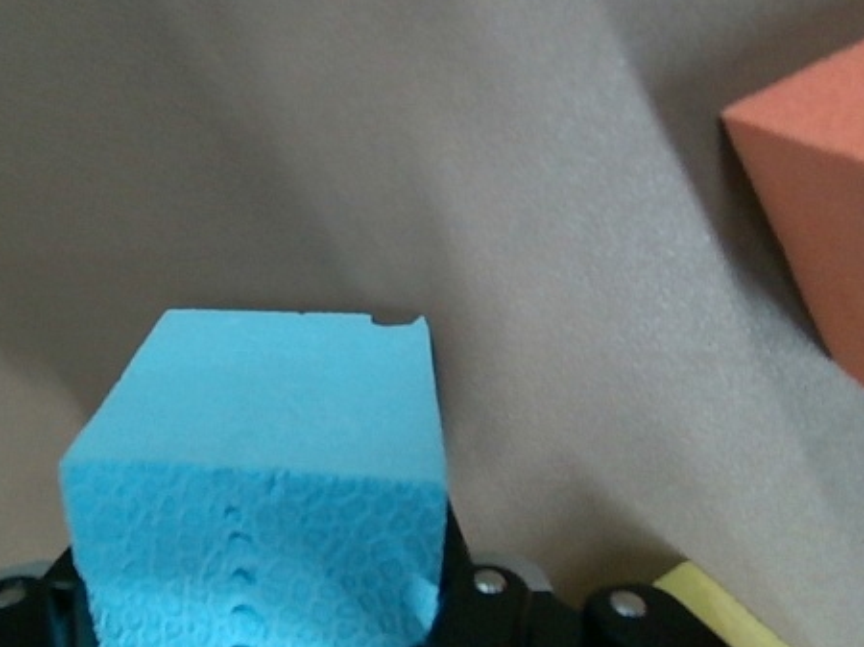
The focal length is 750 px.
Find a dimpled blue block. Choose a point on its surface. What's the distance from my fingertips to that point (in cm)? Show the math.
Where the fingertips would meet: at (280, 509), depth ~ 16.4 cm
Dimpled blue block: at (254, 477), depth ~ 10.7 cm
Ahead = object depth - fingertip depth = 10.7 - 16.4 = -5.7 cm
Right of the fingertips ~ 0.0 cm
Down from the fingertips ~ -2.6 cm
Straight-line distance = sqrt(ahead**2 + right**2 + down**2) = sqrt((-5.7)**2 + 0.0**2 + (-2.6)**2) = 6.3 cm
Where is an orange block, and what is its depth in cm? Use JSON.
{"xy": [838, 141], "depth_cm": 10.6}
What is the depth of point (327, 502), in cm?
10.7
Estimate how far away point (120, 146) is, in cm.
16.2
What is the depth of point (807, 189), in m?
0.120
